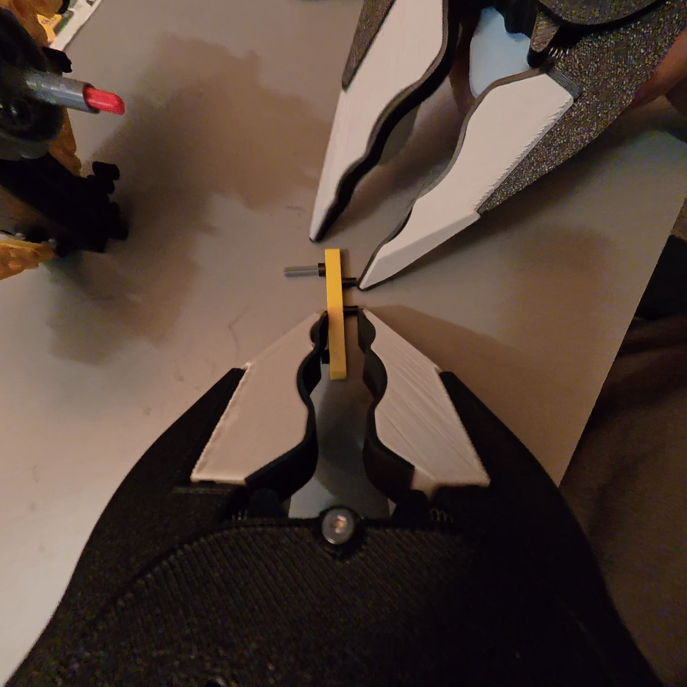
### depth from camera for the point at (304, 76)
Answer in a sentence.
From the lens, the point at (304, 76) is about 7.5 inches away.

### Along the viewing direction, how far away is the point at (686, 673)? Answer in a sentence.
The camera sees the point at (686, 673) at a depth of 3.9 inches.

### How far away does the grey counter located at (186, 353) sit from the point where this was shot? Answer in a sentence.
The grey counter located at (186, 353) appears at a camera distance of 5.8 inches.

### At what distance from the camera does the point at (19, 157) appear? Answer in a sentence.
The estimated depth of the point at (19, 157) from the camera is 3.5 inches.

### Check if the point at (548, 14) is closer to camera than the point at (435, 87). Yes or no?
Yes.

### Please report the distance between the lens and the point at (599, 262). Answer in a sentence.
The camera is separated from the point at (599, 262) by 6.7 inches.

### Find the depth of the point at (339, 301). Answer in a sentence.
From where the picture was taken, the point at (339, 301) is about 5.9 inches away.

